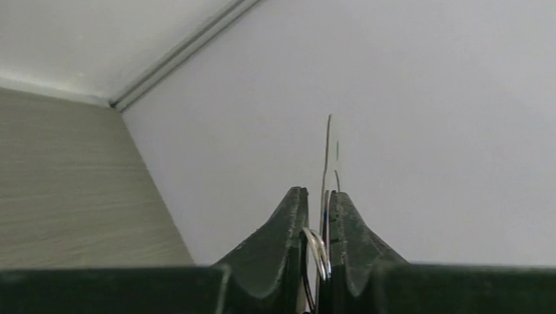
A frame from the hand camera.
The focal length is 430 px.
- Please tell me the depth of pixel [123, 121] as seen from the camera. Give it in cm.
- 93.9 cm from the camera.
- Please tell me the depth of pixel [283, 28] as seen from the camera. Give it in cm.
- It's roughly 83.9 cm from the lens.
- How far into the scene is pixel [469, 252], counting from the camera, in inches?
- 27.0 in or so.
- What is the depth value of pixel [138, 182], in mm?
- I'd estimate 861 mm.
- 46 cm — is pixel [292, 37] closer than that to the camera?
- no
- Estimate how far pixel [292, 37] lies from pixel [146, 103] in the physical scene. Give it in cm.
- The distance is about 34.5 cm.
